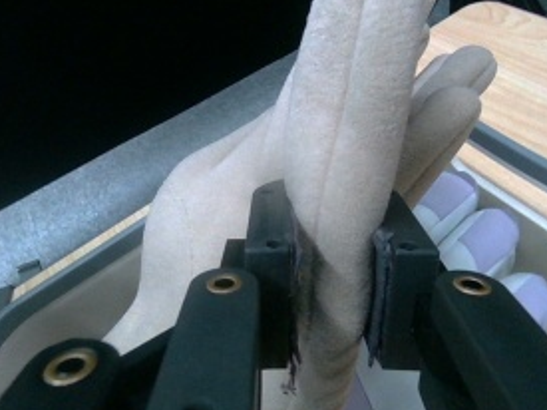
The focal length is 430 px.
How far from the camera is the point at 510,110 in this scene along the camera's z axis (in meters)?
0.319

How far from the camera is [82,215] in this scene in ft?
4.419

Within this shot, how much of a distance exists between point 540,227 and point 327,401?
0.162 m

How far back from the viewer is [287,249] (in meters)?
0.074

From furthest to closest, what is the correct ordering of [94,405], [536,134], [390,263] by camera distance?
[536,134] > [390,263] > [94,405]

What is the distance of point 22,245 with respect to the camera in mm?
1326

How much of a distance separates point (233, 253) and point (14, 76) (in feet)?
1.625

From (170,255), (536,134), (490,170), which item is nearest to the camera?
(170,255)

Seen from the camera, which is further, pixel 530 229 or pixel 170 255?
pixel 530 229

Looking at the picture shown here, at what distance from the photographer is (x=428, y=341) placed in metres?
0.072

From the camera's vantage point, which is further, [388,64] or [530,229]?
[530,229]

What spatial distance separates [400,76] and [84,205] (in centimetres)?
143.9

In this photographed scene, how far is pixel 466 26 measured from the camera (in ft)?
1.291

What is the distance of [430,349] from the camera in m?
0.071

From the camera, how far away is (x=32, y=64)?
0.470m

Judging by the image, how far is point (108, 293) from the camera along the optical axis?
0.751 ft

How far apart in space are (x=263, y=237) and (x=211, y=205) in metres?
0.048

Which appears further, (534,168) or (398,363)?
(534,168)

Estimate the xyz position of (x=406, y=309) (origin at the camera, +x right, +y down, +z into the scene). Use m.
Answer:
(0.023, 0.018, 0.076)

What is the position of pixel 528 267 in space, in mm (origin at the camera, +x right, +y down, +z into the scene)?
(131, 32, 220)

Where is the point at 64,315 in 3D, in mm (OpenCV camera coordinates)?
(-107, 56, 223)

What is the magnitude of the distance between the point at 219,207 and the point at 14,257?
4.638 feet
